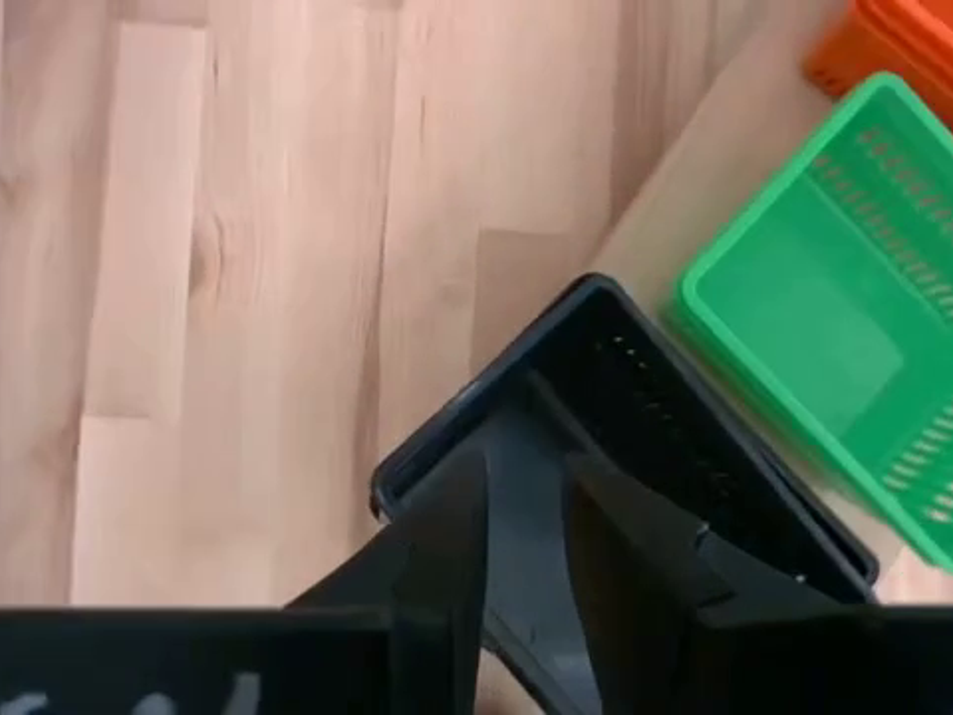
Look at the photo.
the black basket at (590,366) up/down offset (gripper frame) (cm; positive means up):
-4
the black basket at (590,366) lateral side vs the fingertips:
right
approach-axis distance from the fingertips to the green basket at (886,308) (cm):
19
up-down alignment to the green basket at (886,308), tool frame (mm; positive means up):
-26
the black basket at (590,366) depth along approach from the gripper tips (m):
0.14
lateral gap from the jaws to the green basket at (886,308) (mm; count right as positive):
+180
